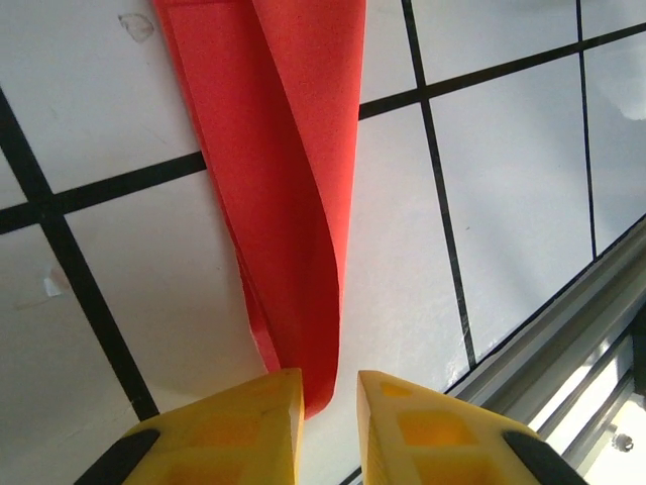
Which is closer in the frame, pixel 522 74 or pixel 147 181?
pixel 147 181

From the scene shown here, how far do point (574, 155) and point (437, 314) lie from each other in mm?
104

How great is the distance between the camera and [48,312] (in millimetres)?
72

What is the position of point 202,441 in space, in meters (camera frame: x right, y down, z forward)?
(-0.020, 0.034, 0.068)

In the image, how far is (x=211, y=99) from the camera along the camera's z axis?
8.1 centimetres

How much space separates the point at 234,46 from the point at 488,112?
94mm

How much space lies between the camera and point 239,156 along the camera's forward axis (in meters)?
0.09

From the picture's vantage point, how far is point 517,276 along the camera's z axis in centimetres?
15.8

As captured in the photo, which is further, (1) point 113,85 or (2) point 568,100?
(2) point 568,100

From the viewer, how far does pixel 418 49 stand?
0.12 meters

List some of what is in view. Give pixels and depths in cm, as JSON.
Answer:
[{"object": "paper", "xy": [293, 202], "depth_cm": 9.0}]

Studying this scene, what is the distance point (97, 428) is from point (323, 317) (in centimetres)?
5.2

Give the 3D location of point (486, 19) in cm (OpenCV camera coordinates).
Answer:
(5.4, -7.4, 13.1)

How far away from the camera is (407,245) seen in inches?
4.78

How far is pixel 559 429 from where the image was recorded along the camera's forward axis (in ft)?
0.64

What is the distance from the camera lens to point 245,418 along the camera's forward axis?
0.236 ft

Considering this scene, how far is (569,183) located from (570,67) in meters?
0.05

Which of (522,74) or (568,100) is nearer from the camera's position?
(522,74)
